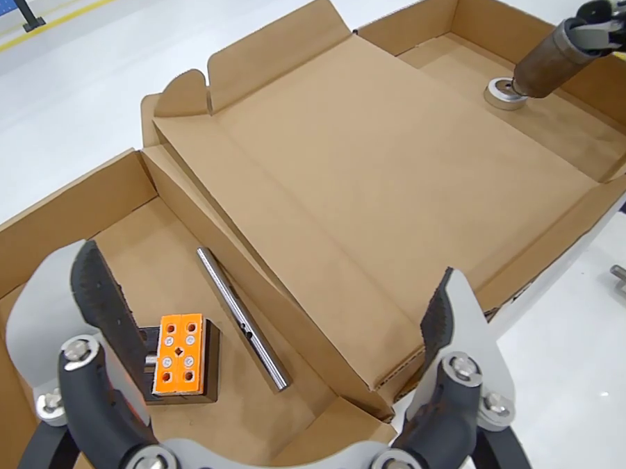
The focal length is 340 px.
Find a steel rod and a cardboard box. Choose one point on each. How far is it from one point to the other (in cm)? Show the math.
Steel rod: at (244, 318), depth ≈ 28.6 cm
Cardboard box: at (367, 157), depth ≈ 30.6 cm
Offset across the image ≈ 18.2 cm
Depth offset = 30.6 - 28.6 = 2.0 cm
Straight-line distance = √(offset across the image² + depth offset²) = √(18.2² + 2.0²) = 18.3 cm
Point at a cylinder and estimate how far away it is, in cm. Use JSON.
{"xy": [547, 62], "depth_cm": 33.3}
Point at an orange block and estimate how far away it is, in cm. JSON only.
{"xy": [178, 355], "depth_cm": 23.7}
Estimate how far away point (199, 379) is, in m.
0.230
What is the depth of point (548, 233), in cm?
24.5
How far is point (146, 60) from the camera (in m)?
1.802
